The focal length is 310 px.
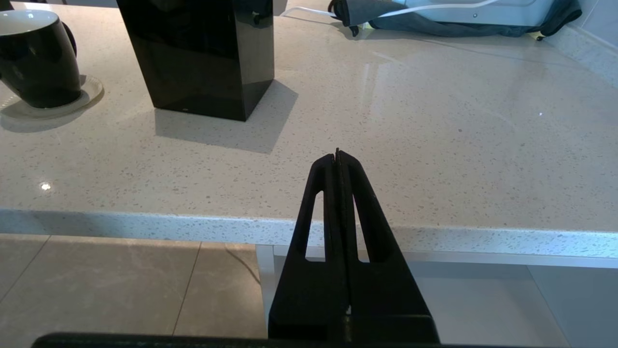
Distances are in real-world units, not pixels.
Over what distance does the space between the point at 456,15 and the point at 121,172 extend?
0.670 meters

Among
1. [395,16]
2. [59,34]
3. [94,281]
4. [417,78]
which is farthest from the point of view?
[94,281]

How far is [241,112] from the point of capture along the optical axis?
0.380 metres

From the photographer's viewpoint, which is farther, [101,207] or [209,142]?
[209,142]

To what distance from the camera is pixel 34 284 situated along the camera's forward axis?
1.138m

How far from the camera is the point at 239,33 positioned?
1.053ft

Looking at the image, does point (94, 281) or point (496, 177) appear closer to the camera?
point (496, 177)

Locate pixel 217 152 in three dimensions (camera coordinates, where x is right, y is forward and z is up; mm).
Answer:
(-102, 346, 25)

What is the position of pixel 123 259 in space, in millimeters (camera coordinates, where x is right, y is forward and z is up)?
(-732, 1216, -330)

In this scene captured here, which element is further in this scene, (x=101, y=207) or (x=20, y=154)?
(x=20, y=154)

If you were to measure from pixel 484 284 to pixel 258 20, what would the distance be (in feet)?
2.935

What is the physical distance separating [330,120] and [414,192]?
0.478 ft

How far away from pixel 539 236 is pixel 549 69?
1.362 ft

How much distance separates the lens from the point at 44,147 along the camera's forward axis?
33.9cm

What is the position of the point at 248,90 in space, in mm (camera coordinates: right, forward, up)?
(-74, 377, 103)

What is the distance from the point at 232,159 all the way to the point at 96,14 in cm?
54.6

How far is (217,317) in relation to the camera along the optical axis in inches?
42.84

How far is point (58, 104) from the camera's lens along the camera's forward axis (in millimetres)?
395

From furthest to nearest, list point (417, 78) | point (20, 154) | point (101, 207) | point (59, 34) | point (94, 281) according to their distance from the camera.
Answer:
point (94, 281) > point (417, 78) > point (59, 34) > point (20, 154) > point (101, 207)

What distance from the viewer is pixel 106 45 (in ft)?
1.718

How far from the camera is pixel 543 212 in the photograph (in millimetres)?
301

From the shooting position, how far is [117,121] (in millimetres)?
380

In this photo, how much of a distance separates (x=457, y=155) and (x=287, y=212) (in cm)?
21.3
